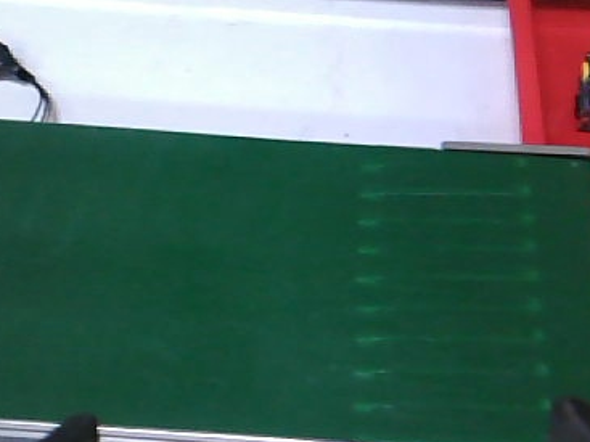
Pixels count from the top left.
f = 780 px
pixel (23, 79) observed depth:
49.6 centimeters
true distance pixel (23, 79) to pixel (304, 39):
17.6 centimeters
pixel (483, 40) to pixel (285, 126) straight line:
14.4 centimeters
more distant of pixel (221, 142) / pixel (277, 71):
pixel (277, 71)
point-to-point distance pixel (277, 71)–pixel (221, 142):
12.7 centimeters
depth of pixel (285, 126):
47.8 centimeters
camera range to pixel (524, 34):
46.9 centimeters
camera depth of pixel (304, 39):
51.4 centimeters
